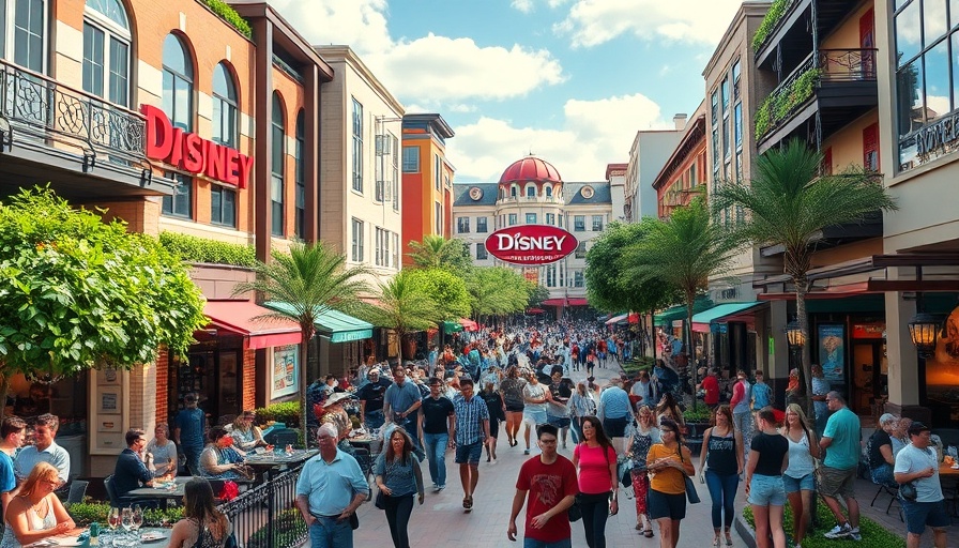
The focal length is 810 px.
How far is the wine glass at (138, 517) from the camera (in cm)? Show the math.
Opposite edges: (137, 504), (137, 530)
True size ≈ 24.2 cm
Size in the image = 530 − 504 = 26 px
Depth = focal length × true size / size in the image = 810 × 24.2 / 26 = 753.9 cm
